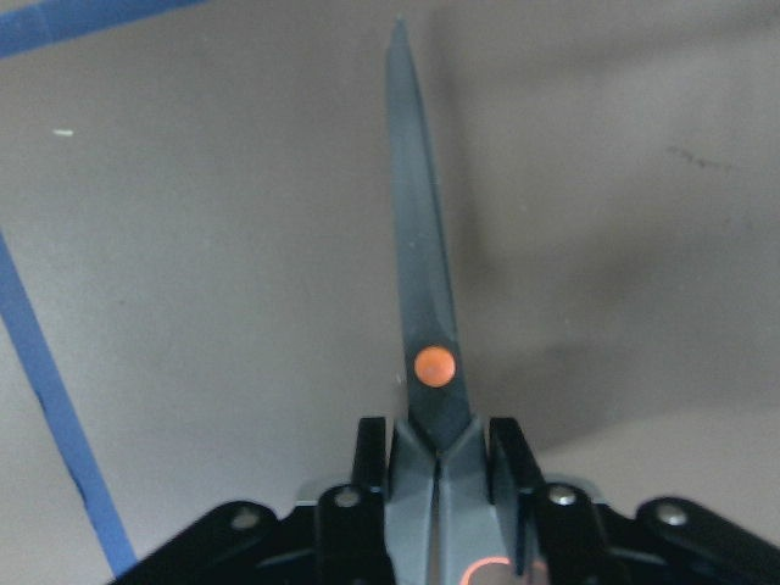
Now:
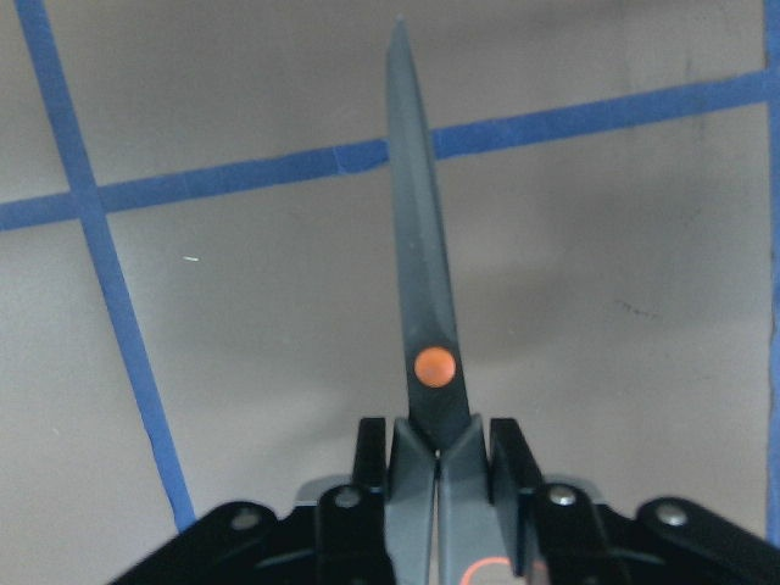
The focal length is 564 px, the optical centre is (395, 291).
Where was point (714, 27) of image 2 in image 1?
out of view
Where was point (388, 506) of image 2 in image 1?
moved
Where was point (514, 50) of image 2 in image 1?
out of view
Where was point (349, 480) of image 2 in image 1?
on the gripper
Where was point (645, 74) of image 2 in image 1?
out of view
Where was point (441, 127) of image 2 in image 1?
out of view
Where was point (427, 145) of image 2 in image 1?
moved
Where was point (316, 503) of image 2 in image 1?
on the gripper
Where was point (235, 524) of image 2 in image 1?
on the gripper
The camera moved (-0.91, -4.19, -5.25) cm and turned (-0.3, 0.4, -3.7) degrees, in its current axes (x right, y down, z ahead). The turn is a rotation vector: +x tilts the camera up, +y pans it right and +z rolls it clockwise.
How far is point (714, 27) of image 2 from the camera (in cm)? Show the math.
Match in image 1: out of view, so can't triangulate
Depth ~ 18.1 cm
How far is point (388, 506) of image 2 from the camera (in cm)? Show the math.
Match in image 1: it moved, so can't triangulate
Depth ~ 14.1 cm
